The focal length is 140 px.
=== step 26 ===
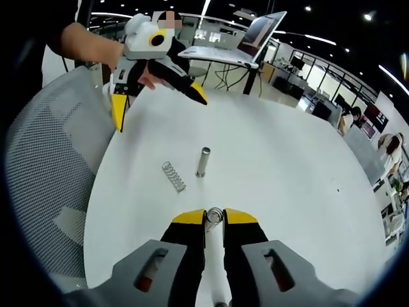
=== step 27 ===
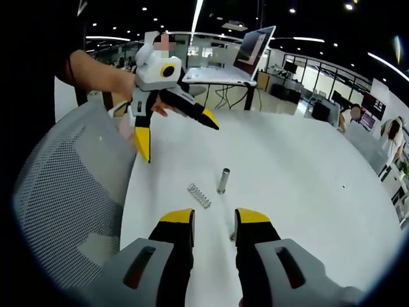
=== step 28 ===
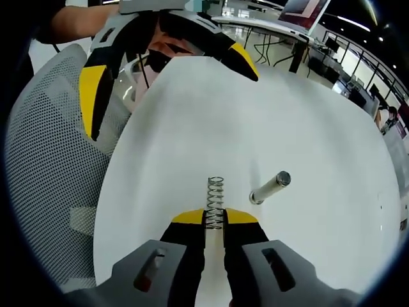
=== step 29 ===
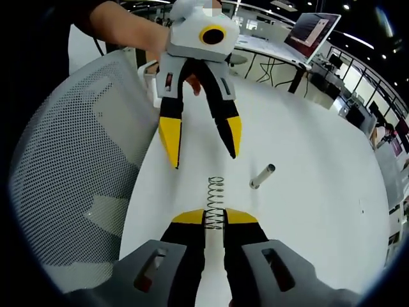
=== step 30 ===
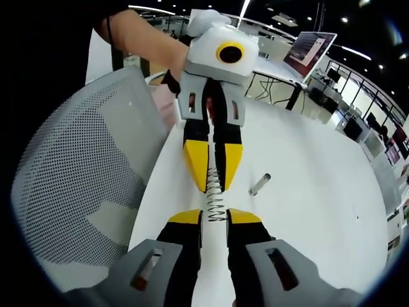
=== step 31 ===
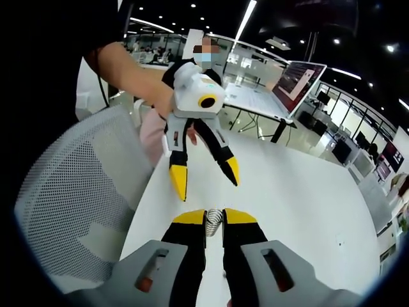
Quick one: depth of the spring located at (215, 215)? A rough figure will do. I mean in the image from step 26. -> Approx. 119 millimeters
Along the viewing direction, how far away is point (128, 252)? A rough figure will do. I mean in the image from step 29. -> Approx. 119 millimeters
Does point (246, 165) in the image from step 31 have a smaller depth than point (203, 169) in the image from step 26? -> No
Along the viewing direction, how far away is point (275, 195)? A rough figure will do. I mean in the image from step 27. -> Approx. 255 millimeters
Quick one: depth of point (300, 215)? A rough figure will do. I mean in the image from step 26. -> Approx. 194 millimeters
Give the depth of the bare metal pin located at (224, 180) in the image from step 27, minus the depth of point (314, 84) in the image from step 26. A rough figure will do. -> -3273 millimeters
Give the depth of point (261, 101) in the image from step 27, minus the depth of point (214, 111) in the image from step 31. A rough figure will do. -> 3193 millimeters
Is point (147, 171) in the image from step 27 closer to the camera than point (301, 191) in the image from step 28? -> No
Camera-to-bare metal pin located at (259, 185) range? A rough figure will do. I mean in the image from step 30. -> Approx. 202 millimeters
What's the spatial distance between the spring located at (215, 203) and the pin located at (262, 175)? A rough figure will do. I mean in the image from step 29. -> Approx. 76 millimeters
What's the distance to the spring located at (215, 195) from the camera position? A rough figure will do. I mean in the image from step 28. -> Approx. 133 millimeters
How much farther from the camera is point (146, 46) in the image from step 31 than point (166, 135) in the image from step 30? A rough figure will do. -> 3171 millimeters
